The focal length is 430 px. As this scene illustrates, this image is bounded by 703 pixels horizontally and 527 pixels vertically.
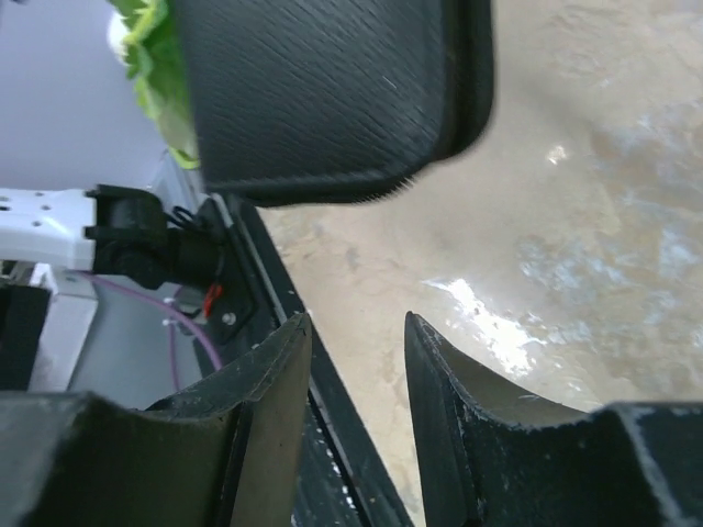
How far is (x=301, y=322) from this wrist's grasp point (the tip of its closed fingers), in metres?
0.023

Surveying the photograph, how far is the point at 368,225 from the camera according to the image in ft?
1.265

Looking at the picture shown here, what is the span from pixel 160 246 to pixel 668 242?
1.363ft

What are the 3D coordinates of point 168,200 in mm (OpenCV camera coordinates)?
(-295, -108, 662)

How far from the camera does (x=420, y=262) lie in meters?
0.342

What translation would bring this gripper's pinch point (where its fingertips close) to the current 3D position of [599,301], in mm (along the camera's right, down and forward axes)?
(142, 0, 103)

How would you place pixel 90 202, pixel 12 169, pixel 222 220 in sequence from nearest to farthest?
1. pixel 90 202
2. pixel 222 220
3. pixel 12 169

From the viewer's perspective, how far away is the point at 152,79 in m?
0.373

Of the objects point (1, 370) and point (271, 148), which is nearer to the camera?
point (271, 148)

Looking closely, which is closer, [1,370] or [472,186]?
[472,186]

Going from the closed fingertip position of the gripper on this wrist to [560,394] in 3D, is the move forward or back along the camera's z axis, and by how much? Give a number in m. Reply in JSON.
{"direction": "forward", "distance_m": 0.107}

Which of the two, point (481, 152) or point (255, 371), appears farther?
point (481, 152)

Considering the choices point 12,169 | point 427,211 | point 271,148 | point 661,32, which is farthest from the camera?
point 12,169

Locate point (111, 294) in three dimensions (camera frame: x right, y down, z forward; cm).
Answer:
(-42.1, 4.2, 72.5)

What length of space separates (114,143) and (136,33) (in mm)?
259

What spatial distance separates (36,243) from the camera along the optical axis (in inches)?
14.82

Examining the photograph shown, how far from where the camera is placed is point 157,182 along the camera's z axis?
0.704 metres

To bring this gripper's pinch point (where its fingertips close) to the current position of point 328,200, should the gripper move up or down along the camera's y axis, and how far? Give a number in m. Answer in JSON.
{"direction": "up", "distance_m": 0.038}

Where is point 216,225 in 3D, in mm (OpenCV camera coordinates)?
(-178, -55, 535)

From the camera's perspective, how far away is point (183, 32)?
0.136 m

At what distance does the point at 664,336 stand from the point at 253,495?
23.9 cm

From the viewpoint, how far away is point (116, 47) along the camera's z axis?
20.92 inches

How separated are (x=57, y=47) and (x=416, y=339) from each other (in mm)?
656

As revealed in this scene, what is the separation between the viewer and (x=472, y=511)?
0.068m

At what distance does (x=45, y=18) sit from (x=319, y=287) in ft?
1.576

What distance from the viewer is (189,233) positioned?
0.488 m

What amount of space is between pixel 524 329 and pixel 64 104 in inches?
25.91
